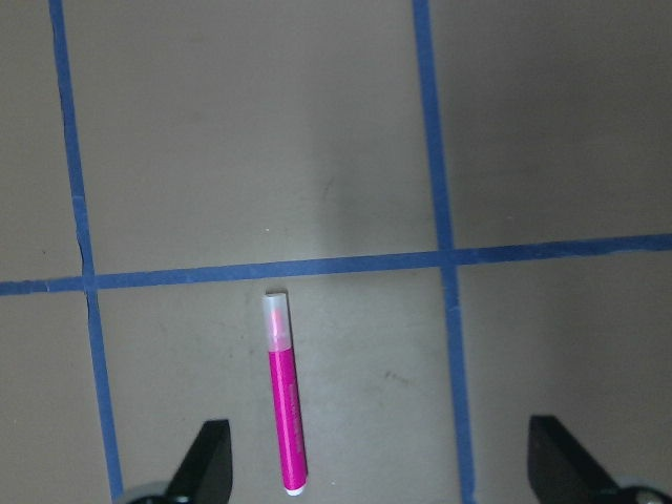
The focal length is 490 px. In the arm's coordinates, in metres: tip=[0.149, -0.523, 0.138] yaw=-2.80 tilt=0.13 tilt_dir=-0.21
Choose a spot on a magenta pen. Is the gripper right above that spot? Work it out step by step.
Magenta pen: pixel (276, 314)
Spot straight below the gripper: (386, 330)
Offset right in the image ≈ -0.070 m
Offset up in the image ≈ 0.012 m
Image right, in the arm's axes = (cos(yaw), sin(yaw)) = (cos(-2.80), sin(-2.80)) = (-0.942, -0.335)
Image up, in the arm's axes = (-sin(yaw), cos(yaw)) = (0.335, -0.942)
Move = offset right × image right + offset up × image up = -0.070 × (-0.942, -0.335) + 0.012 × (0.335, -0.942) = (0.070, 0.012) m
Goal = tip + move = (0.149, -0.523) + (0.070, 0.012) = (0.219, -0.511) m
Distance to move = √(0.070² + 0.012²) = 0.071 m
Lined up (within 0.02 m)? 0.071 ≥ 0.02, so no
